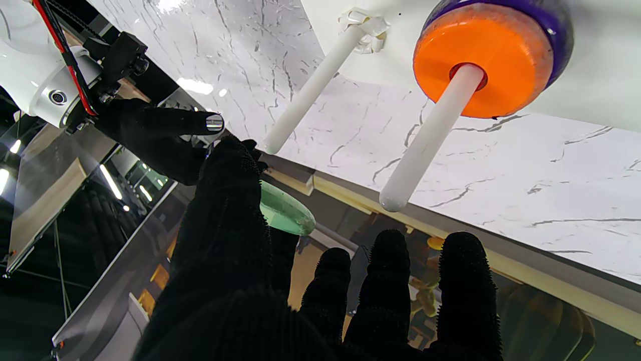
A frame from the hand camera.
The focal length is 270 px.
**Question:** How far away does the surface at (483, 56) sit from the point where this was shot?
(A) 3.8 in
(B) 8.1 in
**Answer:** A

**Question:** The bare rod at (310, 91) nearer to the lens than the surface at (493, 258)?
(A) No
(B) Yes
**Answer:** B

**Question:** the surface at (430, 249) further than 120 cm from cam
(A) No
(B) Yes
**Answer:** A

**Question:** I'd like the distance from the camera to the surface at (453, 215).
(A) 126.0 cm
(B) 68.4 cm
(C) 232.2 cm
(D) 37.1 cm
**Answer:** D

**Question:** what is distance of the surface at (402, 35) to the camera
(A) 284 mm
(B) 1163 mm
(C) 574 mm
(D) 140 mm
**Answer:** D

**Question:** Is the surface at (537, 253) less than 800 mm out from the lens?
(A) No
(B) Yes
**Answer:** B

